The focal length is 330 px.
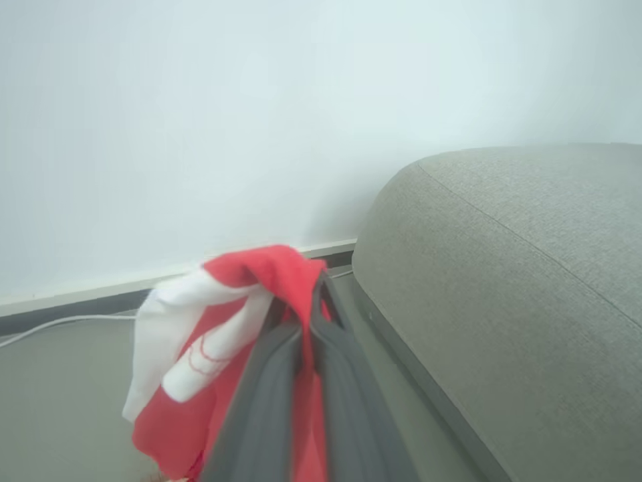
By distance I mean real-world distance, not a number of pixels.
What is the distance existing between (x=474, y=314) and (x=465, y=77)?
0.458 metres

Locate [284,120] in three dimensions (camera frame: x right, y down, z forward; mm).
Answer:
(-55, -186, 512)

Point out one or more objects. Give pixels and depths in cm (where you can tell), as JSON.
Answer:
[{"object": "grey seat", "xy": [551, 300], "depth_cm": 31.5}, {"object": "white cable", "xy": [33, 330]}, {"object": "clothing", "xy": [258, 268]}]

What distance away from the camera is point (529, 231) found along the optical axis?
1.164ft

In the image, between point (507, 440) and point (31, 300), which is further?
point (31, 300)

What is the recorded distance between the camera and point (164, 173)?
0.479 m

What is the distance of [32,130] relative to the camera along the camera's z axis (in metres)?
0.373

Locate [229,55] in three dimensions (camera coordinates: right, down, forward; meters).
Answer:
(-0.116, -0.238, 0.422)

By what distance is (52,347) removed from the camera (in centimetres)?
50.7

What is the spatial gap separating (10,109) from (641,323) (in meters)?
0.668

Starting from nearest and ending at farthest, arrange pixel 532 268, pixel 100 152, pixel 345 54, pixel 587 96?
pixel 532 268 → pixel 100 152 → pixel 345 54 → pixel 587 96

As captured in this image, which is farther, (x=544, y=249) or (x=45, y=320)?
(x=45, y=320)

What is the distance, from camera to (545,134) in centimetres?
83.1

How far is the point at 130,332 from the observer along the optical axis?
55.5cm

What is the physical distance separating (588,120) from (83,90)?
111.9 cm

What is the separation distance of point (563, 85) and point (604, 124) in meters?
0.320

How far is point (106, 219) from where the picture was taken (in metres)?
0.484

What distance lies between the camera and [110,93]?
0.388 m
